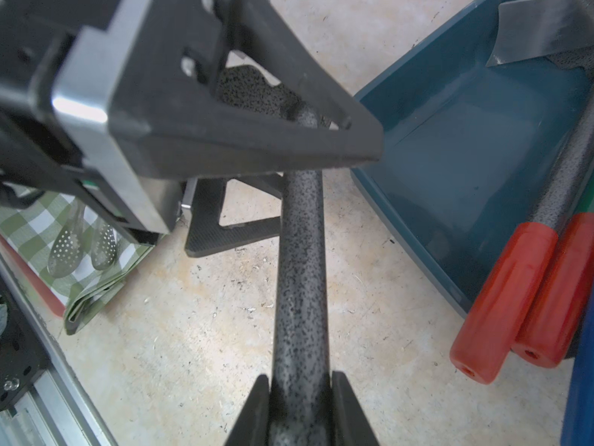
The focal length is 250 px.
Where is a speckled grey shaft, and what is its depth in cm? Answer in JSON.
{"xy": [301, 424], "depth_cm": 7.4}
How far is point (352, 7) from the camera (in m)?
0.341
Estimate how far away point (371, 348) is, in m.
0.249
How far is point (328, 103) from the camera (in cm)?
9.2
